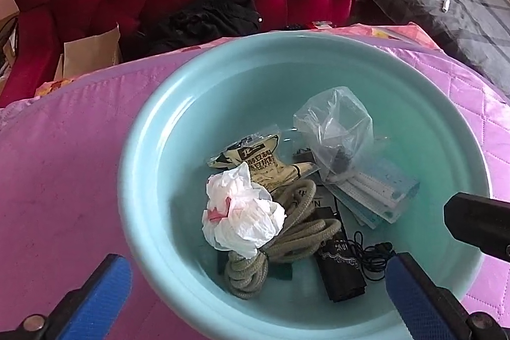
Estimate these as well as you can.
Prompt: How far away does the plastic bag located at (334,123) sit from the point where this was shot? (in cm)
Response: 22.7 centimetres

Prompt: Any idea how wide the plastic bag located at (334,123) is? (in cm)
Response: 5.4 centimetres

